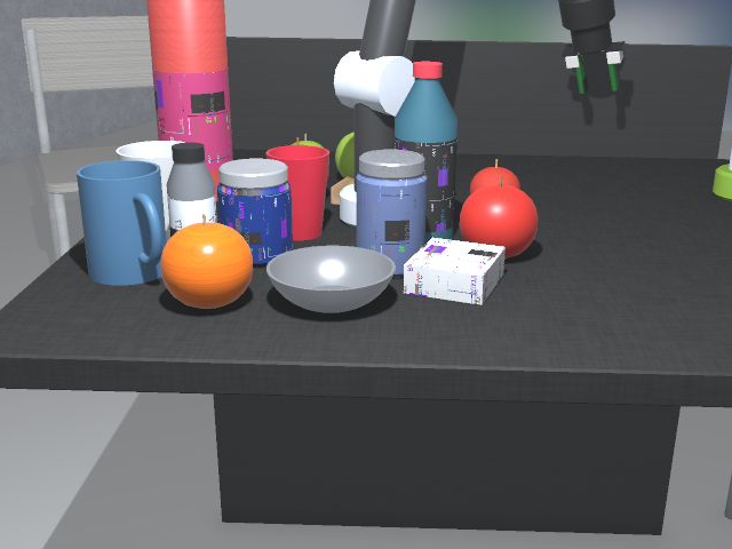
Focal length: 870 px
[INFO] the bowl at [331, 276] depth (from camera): 80.7 centimeters
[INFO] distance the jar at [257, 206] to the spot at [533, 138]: 71.3 centimeters
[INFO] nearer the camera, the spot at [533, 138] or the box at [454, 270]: the box at [454, 270]
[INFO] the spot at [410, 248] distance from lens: 81.8 centimeters
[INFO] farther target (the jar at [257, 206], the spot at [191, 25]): the spot at [191, 25]
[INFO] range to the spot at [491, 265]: 78.0 centimeters
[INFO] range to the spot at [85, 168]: 81.8 centimeters
